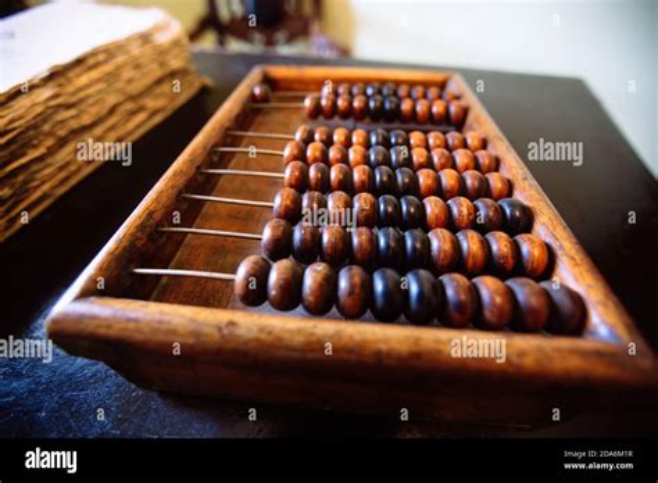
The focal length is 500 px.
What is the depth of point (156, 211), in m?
0.23
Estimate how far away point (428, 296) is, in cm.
19.6
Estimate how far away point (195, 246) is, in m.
0.26
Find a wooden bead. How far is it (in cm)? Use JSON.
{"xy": [493, 303], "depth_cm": 19.5}
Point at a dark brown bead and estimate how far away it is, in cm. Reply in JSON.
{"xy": [353, 292], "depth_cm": 19.8}
